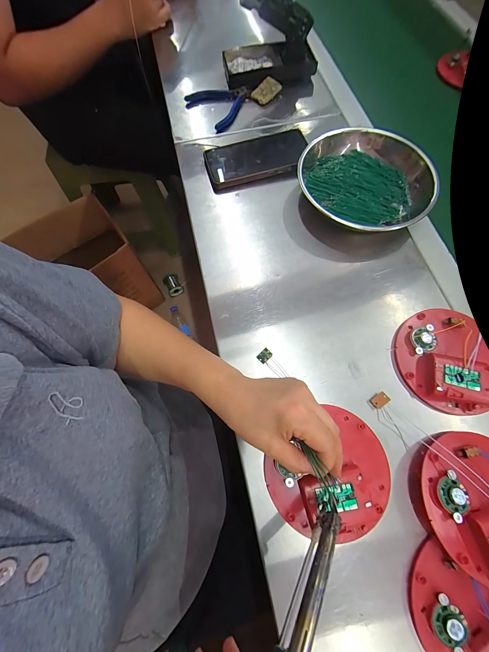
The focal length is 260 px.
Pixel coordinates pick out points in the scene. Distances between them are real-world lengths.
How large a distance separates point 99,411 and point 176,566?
0.251 metres

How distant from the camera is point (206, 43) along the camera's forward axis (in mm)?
713

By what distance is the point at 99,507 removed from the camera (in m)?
0.206

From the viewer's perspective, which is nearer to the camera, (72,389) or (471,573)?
(72,389)

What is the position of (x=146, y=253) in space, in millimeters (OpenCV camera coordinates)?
(-441, -325, 1177)

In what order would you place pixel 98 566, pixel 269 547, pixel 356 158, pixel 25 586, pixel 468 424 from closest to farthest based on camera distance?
pixel 25 586, pixel 98 566, pixel 468 424, pixel 269 547, pixel 356 158

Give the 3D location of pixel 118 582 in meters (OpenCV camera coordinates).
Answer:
(-0.102, 0.208, 0.212)

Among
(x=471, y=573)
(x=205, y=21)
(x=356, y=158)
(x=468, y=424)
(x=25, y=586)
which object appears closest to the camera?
(x=25, y=586)

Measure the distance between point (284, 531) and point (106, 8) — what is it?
3.297ft

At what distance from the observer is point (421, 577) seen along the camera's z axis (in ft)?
0.772

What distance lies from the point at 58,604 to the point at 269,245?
38.9 cm

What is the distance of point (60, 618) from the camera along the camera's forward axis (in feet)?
0.552

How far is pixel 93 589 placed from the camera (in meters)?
0.186

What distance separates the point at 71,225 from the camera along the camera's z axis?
3.075 feet

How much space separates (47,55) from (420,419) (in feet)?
3.134

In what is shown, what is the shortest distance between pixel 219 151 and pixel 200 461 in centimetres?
48.2

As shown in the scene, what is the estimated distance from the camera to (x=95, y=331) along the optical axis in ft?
0.858

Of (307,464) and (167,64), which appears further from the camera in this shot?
(167,64)

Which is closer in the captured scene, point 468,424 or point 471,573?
point 471,573

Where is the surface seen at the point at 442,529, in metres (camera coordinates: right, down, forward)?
(0.178, 0.183, 0.236)

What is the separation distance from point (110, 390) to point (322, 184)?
38.5 cm

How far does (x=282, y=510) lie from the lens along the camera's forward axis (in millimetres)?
256

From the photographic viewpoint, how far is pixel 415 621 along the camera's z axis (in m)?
0.231
